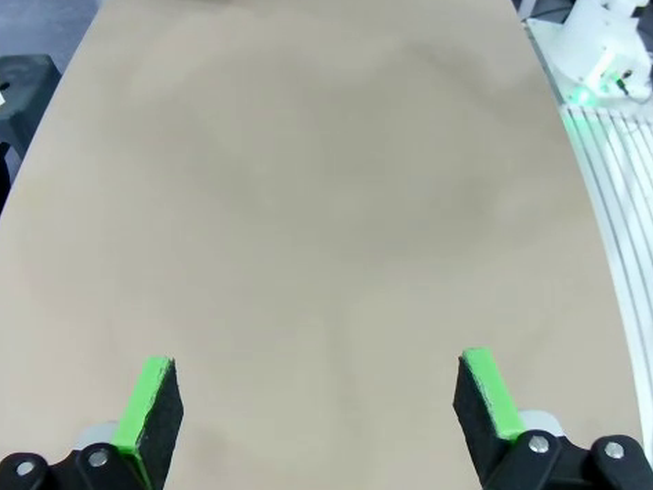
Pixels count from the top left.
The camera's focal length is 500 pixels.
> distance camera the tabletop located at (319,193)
Roughly 18.0 in.
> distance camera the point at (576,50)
Roughly 29.0 in.
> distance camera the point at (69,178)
Roughly 17.7 in.
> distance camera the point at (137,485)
Roughly 3.2 in.
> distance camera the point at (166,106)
Roughly 19.7 in.
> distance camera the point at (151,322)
Roughly 15.1 in.
